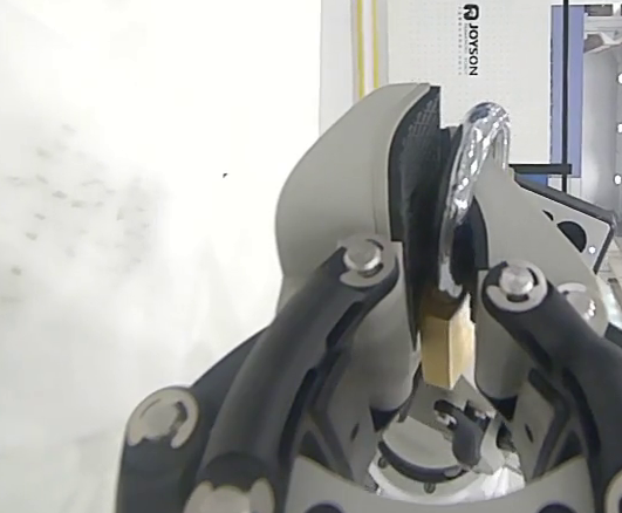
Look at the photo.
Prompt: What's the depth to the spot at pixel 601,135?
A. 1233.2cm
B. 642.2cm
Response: B

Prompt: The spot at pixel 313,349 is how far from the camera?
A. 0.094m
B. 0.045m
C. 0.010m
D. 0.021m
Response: A

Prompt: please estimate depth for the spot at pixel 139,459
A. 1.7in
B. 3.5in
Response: B

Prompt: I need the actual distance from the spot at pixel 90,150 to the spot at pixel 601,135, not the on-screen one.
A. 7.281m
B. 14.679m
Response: A

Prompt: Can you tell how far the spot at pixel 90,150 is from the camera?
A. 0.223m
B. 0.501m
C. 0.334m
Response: C

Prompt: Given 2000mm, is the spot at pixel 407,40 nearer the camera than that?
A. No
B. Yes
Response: A

